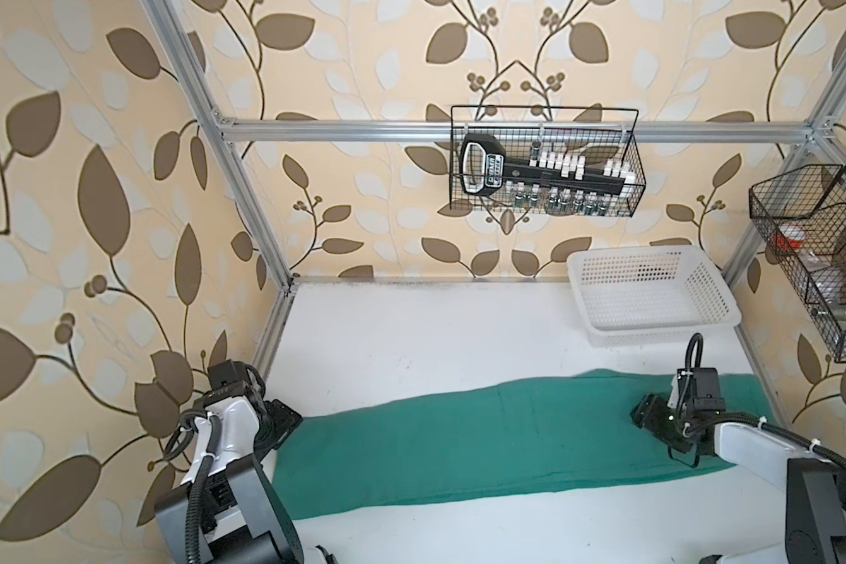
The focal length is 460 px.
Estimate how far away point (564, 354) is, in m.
1.091
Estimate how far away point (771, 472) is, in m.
0.552
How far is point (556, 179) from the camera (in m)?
0.847
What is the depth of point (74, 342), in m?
0.630
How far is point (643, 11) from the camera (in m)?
0.789
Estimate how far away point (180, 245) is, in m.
0.852
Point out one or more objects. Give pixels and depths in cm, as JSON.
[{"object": "white plastic laundry basket", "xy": [624, 295], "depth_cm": 119.5}, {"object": "red capped item in basket", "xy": [787, 235], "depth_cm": 89.0}, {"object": "aluminium frame back bar", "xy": [234, 131], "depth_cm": 92.8}, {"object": "black handheld tool in basket", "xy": [485, 166], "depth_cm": 86.0}]
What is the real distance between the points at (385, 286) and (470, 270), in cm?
23.2
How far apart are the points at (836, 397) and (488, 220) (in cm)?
80.9
